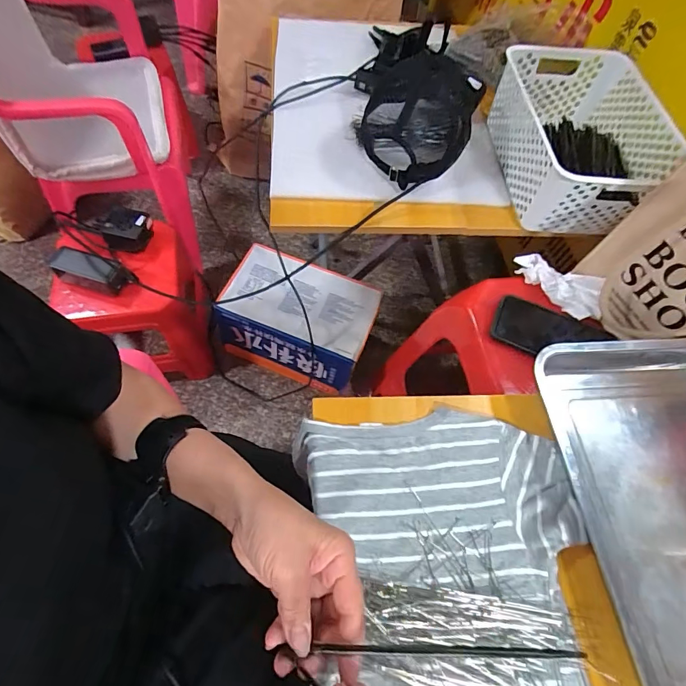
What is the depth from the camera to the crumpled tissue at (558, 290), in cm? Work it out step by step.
Edges: (513, 261), (600, 295)
Real size across the line of sight ≈ 13.4 cm
Size in pixels = √((600 − 513)² + (295 − 261)²) = 93 px
Focal length ≈ 410 px
Depth = focal length × real size ÷ size in pixels = 410 × 13.4 ÷ 93 = 59.1 cm
